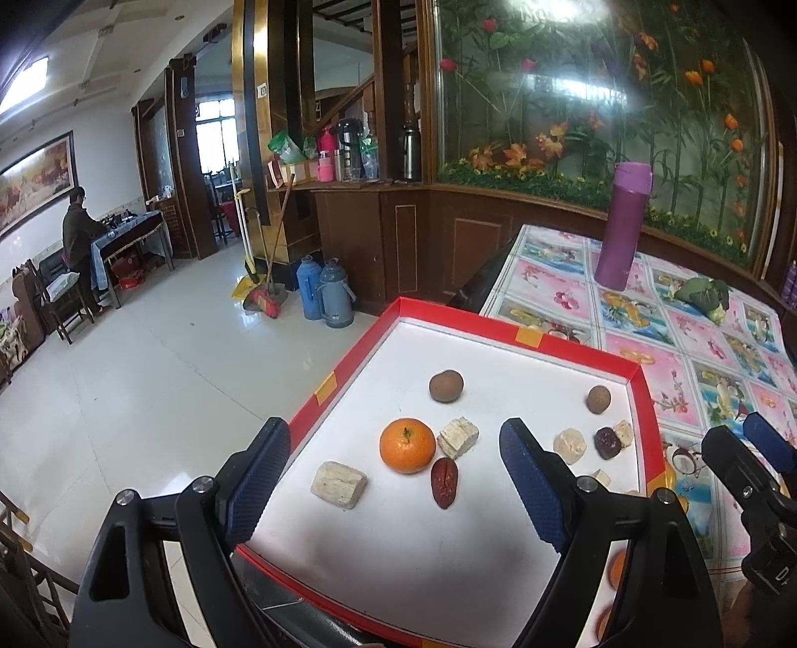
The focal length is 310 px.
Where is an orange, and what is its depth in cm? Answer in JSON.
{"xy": [408, 446], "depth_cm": 17.1}
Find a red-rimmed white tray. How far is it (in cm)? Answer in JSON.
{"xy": [413, 572], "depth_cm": 13.2}
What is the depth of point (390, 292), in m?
1.655
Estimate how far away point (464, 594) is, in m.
0.120
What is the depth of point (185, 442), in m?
1.061
